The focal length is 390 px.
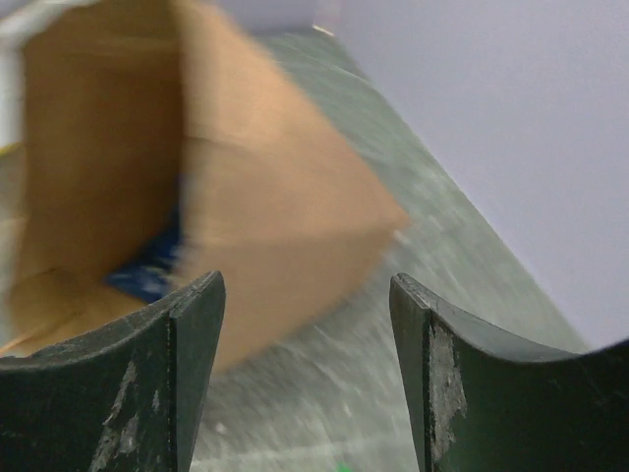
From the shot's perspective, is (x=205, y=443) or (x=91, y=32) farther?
(x=205, y=443)

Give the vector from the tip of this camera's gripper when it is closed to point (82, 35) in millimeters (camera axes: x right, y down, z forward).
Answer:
(-163, -153, 115)

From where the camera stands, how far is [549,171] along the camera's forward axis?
20.00 inches

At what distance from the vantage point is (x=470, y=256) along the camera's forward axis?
578 millimetres

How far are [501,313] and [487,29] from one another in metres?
0.390

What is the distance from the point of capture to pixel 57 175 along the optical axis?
0.305 metres

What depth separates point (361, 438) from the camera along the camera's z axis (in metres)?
0.401

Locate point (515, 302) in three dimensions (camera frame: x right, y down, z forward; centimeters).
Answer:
(27.8, 9.9, 55.1)

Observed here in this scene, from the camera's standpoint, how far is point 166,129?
0.390m

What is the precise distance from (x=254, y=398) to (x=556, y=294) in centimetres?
44.6

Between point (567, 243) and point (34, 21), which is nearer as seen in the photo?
point (34, 21)

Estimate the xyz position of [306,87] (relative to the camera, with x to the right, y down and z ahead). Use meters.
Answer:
(-0.029, -0.268, 0.708)

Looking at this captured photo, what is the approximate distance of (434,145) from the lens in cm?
67.2

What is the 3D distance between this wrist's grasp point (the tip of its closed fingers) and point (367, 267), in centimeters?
25.9

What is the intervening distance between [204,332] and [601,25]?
1.684ft

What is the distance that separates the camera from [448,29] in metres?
0.576

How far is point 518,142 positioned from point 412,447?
41.6 centimetres

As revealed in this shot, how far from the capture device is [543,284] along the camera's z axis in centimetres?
56.6

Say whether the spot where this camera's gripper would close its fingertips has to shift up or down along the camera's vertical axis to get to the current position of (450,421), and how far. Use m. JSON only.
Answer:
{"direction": "down", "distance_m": 0.022}

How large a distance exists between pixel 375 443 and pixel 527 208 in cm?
38.2

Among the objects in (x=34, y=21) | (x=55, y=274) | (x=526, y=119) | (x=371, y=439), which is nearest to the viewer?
(x=34, y=21)

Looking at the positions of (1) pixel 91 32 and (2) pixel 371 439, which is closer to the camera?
(1) pixel 91 32

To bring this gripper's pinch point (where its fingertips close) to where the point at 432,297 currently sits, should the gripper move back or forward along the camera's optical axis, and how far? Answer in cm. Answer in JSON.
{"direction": "back", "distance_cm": 3.7}

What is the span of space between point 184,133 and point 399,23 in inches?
17.79

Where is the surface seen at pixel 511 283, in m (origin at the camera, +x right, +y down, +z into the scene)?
(0.281, 0.075, 0.569)

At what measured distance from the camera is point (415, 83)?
0.669m

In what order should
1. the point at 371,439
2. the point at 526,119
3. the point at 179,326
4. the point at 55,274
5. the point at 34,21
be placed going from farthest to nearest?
the point at 526,119
the point at 371,439
the point at 55,274
the point at 34,21
the point at 179,326
